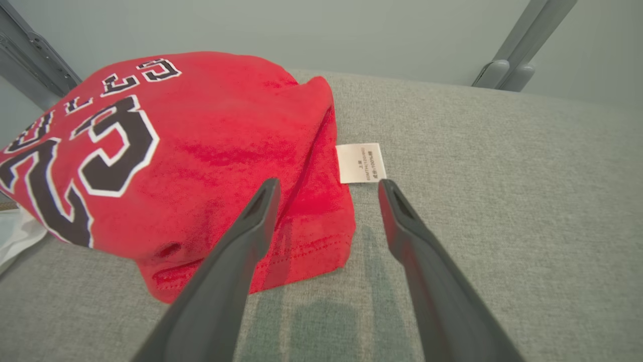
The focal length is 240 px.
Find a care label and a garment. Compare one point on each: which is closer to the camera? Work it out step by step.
Care label: at (360, 155), depth ≈ 16.1 cm
Garment: at (139, 165), depth ≈ 11.7 cm
Compare the depths: 11.7 < 16.1
Closer to the camera: garment
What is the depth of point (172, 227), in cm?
10.9
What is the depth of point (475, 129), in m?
0.20
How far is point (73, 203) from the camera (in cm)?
11.4
